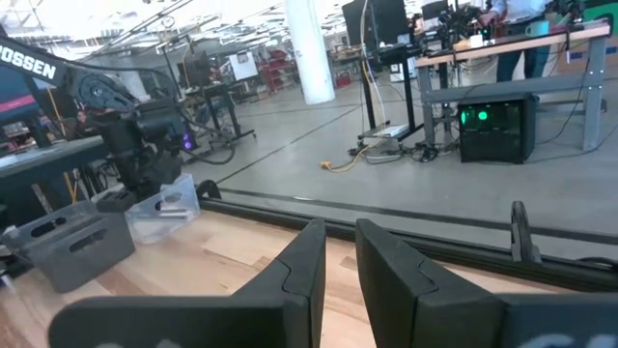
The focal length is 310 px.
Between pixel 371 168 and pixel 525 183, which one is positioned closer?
pixel 525 183

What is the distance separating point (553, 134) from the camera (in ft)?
8.759

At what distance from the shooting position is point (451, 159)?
2686 millimetres

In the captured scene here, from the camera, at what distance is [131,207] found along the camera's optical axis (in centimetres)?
52.9

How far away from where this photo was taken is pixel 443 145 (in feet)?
9.282

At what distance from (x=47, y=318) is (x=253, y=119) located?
4938 mm

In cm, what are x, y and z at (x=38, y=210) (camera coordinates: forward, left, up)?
(89.4, 78.5, -10.1)

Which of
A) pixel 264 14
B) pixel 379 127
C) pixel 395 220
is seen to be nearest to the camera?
pixel 395 220

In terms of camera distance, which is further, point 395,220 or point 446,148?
point 446,148

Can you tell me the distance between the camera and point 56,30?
161.45 inches

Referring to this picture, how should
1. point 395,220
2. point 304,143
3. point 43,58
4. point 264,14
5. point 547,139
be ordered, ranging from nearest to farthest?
point 43,58, point 395,220, point 547,139, point 304,143, point 264,14

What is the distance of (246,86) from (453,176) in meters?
3.801

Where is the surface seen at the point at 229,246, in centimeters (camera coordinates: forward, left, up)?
(50.3, 13.0, -11.4)

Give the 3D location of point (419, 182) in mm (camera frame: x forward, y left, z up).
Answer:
(2416, -848, -53)

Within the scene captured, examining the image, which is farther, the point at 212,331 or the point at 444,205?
the point at 444,205

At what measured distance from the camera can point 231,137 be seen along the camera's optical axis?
439.5cm

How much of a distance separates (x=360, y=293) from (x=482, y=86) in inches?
103.51

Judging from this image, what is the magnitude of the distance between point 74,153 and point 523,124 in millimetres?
2659

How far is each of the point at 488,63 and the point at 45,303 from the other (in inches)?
160.53

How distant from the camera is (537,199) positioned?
1.874 metres

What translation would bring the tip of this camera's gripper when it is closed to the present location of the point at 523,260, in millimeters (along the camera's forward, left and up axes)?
(202, -205, -67)

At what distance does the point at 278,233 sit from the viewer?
504 mm

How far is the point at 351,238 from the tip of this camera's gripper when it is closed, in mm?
342

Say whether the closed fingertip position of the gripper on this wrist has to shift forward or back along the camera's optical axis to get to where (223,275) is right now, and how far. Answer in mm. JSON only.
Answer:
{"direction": "forward", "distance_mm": 322}

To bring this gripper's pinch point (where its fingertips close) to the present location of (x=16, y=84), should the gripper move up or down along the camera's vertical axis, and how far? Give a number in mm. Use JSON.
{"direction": "up", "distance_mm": 255}

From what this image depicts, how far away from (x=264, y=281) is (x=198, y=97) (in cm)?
438.9

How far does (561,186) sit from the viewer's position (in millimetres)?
1957
